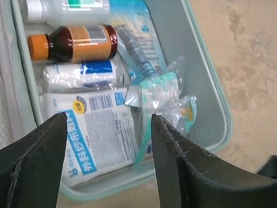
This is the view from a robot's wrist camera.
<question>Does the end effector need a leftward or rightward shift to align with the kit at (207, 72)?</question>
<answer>right</answer>
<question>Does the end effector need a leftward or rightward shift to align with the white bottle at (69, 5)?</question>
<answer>left</answer>
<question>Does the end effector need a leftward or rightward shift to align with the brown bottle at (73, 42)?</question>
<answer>left</answer>
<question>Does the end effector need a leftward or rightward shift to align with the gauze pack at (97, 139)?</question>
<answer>left</answer>
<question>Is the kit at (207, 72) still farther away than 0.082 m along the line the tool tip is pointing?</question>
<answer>Yes</answer>
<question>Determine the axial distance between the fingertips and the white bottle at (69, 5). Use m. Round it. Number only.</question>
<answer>0.19</answer>
